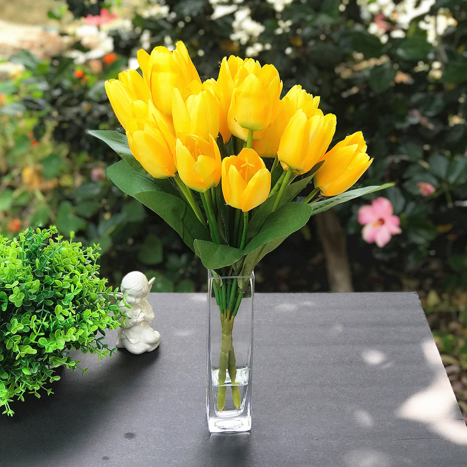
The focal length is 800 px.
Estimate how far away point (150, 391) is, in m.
1.136
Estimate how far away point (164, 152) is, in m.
0.904
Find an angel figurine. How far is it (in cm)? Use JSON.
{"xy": [137, 315], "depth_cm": 118.6}
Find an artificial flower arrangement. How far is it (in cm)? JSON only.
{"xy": [228, 165], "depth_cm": 87.2}
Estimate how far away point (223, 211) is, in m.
0.984
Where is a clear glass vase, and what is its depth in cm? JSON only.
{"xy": [230, 353], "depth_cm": 104.2}
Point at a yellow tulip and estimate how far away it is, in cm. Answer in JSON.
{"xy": [226, 90], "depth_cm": 93.0}
